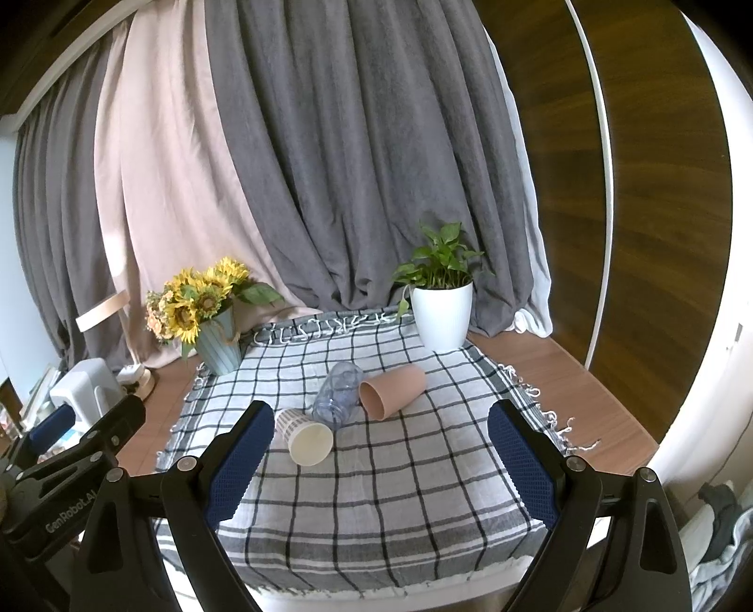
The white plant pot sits 59.4 cm from the camera.
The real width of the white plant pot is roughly 12.1 cm.
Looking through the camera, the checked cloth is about 33.7 cm away.
